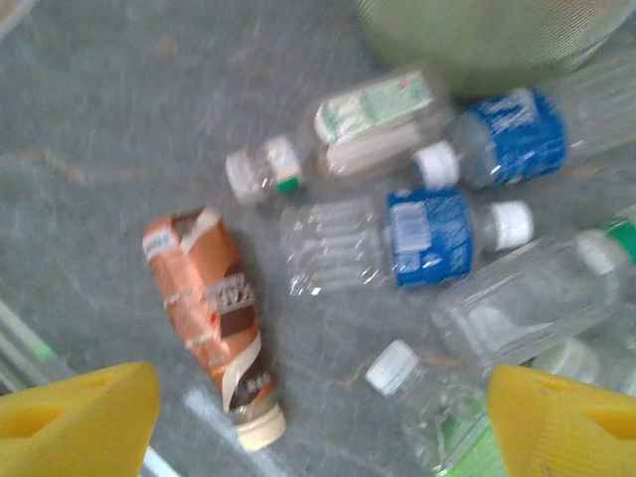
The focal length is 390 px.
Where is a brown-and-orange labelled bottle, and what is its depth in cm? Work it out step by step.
Pixel: (213, 309)
Edges: (175, 214), (267, 445)
Size in the image = √((267 - 175)² + (445 - 214)²) = 249 px
Actual size ≈ 16.2 cm
Depth = focal length · actual size / size in the image = 390 · 16.2 / 249 = 25.4 cm
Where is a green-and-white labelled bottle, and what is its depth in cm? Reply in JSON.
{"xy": [374, 112], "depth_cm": 26.1}
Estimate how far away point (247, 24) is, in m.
0.36
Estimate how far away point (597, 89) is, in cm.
24.8
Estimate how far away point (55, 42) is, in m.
0.39
